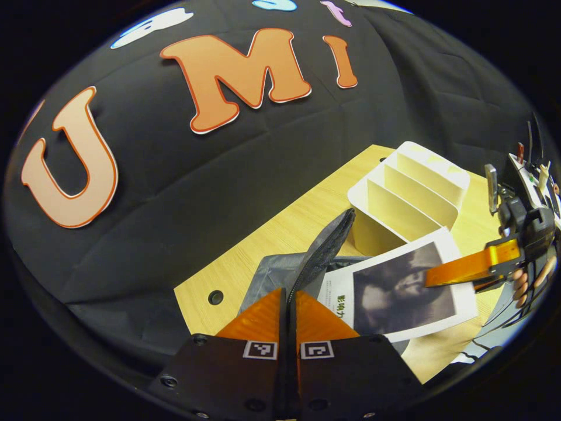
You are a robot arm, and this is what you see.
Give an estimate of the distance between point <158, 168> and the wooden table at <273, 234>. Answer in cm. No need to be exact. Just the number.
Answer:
41
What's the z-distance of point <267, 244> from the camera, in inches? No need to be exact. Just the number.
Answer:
23
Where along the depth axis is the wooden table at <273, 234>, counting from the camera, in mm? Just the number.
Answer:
602
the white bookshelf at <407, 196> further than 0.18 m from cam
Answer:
yes
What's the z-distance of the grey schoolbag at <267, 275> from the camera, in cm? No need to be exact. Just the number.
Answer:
45
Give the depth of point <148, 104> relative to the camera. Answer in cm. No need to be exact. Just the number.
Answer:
24
